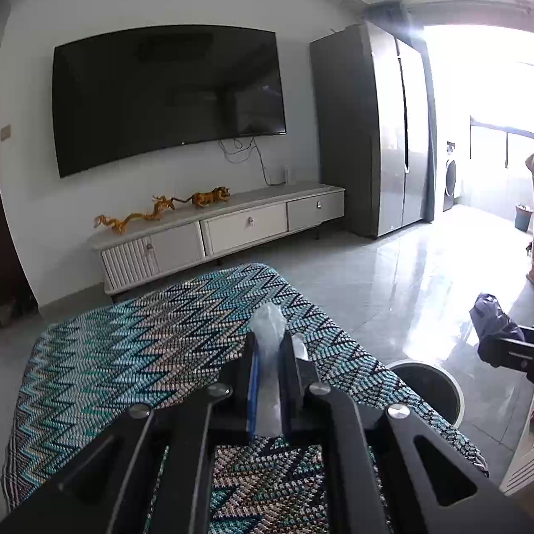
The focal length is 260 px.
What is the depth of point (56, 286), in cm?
124.9
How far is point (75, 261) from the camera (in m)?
1.278
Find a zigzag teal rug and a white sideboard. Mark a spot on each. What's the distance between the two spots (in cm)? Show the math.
Zigzag teal rug: pixel (154, 347), depth ≈ 38.3 cm
White sideboard: pixel (189, 236), depth ≈ 139.5 cm
Offset in the image plane ≈ 41.5 cm
Depth offset = 139.5 - 38.3 = 101.2 cm
Total distance = sqrt(offset in the image plane^2 + depth offset^2) = sqrt(41.5^2 + 101.2^2) = 109.4 cm
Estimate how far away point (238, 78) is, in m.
1.362
